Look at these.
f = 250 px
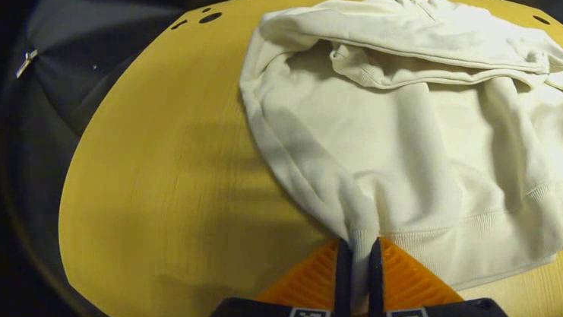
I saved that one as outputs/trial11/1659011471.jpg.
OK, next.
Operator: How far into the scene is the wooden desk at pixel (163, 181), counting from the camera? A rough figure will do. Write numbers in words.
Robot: Twenty-two centimetres.
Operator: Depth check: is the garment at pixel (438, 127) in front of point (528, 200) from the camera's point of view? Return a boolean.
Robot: False
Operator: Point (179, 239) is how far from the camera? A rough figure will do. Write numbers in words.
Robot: Eighteen centimetres.
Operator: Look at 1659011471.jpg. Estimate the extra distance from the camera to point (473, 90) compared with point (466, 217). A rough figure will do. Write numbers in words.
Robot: Five centimetres.
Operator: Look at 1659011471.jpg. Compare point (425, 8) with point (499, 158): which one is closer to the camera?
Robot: Point (499, 158).
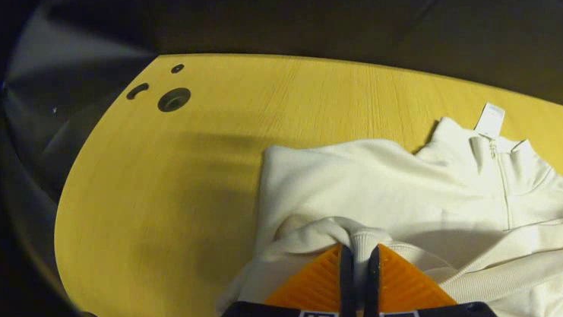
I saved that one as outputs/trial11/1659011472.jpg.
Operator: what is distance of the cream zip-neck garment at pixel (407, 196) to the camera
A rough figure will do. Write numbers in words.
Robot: Twenty-two centimetres.
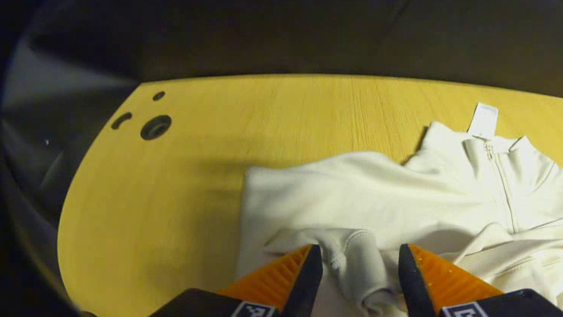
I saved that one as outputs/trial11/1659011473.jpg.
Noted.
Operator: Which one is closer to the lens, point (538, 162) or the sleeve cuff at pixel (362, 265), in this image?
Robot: The sleeve cuff at pixel (362, 265).
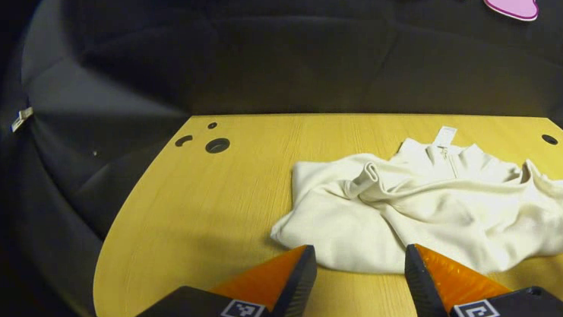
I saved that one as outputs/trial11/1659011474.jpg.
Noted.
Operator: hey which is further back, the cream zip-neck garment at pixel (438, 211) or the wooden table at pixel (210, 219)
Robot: The wooden table.
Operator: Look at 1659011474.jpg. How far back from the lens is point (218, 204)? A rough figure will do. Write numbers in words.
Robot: Thirty-eight centimetres.
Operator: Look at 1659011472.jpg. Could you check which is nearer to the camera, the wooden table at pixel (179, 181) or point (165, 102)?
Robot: The wooden table at pixel (179, 181).
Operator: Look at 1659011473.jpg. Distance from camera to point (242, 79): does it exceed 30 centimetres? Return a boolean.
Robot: True
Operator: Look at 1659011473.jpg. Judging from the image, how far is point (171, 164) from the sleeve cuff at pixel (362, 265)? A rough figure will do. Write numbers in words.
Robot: Twenty-five centimetres.
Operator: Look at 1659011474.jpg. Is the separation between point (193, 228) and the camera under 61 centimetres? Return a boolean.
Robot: True
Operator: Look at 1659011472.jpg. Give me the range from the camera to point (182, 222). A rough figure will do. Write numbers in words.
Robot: Twenty-three centimetres.
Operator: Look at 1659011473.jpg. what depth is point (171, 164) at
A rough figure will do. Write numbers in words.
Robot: Twenty-nine centimetres.
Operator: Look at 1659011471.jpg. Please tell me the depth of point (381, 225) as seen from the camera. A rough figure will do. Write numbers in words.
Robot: Thirteen centimetres.
